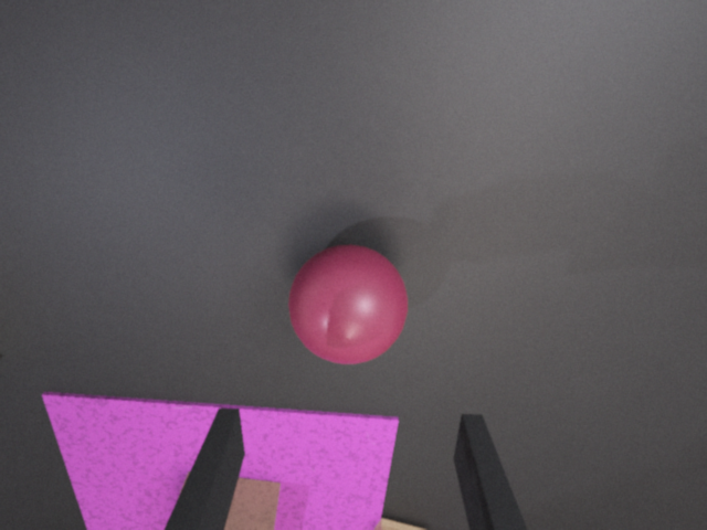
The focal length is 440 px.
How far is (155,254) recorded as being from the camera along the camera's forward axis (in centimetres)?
23.2

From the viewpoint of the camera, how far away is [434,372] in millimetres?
267

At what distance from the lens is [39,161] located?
210mm

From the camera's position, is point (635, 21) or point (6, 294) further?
point (6, 294)

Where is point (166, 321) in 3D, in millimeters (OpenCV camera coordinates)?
(-108, 33, 253)

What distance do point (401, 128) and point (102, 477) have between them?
315 millimetres

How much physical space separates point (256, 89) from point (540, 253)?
0.161 m

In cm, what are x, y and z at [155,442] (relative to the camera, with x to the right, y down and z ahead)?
(-13.4, 11.9, 29.6)

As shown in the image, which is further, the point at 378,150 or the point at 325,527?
the point at 325,527

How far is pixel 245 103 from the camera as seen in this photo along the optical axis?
19.6 cm

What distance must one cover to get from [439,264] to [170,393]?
0.613ft

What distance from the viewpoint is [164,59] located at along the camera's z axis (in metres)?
0.188

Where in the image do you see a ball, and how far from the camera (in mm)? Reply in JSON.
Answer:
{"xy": [348, 304], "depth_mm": 183}

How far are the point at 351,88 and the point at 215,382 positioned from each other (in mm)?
191

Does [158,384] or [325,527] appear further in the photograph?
[325,527]

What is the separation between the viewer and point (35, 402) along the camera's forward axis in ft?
0.933

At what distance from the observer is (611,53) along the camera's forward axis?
0.184m

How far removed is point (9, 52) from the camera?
18.8 centimetres
